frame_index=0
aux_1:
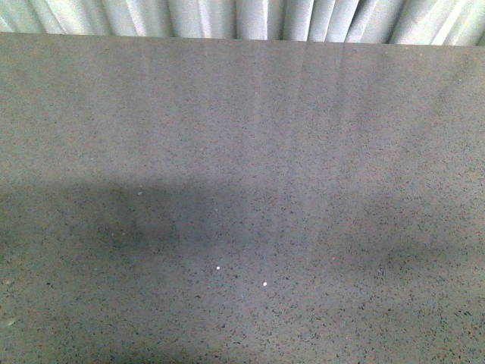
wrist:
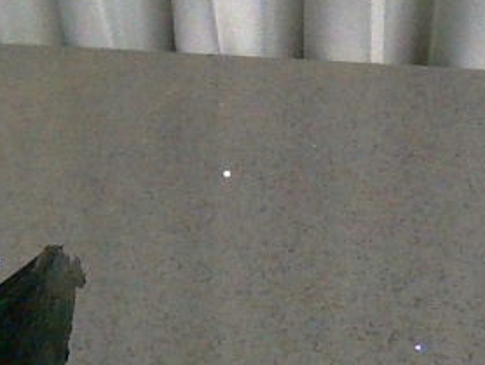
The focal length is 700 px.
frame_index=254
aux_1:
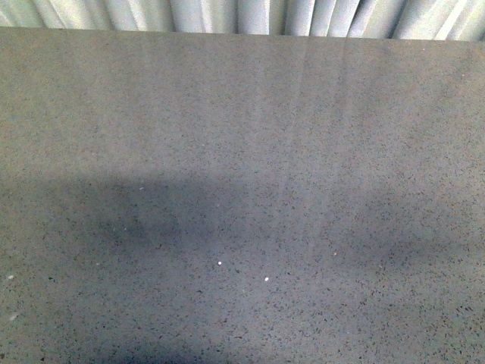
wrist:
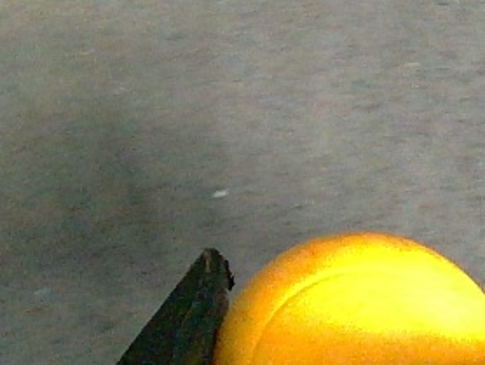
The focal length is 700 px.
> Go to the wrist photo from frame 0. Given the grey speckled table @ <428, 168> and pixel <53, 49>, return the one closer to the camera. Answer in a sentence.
The grey speckled table @ <428, 168> sits closer.
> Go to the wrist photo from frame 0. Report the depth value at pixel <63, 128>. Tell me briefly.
Somewhere near 61.4 cm.
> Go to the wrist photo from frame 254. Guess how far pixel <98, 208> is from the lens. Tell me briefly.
Looks like 30.1 cm.
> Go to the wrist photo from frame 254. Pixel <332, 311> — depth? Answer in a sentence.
The depth is 8.2 cm.
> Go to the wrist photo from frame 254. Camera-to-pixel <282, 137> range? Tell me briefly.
Roughly 31.5 cm from the viewpoint.
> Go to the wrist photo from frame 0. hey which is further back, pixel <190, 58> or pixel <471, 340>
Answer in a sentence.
Pixel <190, 58> lies farther out.
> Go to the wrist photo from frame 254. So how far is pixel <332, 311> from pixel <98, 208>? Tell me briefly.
About 23.1 cm, straight-line.
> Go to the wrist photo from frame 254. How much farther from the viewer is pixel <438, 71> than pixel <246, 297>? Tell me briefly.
Around 24.3 cm deeper.
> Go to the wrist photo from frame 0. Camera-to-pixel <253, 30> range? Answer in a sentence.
I'd estimate 70.3 cm.
